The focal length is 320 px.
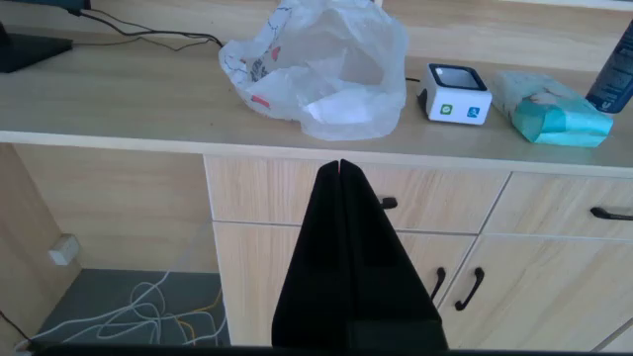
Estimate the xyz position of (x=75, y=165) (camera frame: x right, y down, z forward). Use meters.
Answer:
(-0.752, -0.064, 1.003)

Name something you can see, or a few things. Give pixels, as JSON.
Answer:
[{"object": "bag", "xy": [316, 69]}]

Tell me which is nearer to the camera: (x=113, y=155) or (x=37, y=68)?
(x=37, y=68)

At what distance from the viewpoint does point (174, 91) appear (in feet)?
1.82

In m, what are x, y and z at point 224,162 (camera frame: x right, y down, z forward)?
(-0.133, -0.032, 0.455)

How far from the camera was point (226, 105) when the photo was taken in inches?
20.77

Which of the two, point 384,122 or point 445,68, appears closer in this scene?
point 384,122

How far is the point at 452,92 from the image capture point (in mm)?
519

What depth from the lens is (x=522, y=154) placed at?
19.20 inches

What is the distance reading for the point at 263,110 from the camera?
45.1 centimetres

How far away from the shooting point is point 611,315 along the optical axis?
720 mm

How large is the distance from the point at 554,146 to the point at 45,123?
2.427 feet

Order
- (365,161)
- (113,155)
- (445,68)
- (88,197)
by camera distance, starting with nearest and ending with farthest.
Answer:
1. (365,161)
2. (445,68)
3. (113,155)
4. (88,197)

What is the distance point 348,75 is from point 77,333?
1244 mm

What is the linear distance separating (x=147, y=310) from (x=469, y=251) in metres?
1.13

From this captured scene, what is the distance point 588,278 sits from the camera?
639mm

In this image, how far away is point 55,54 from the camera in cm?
65.3

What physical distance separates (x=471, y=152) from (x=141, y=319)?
1222 millimetres
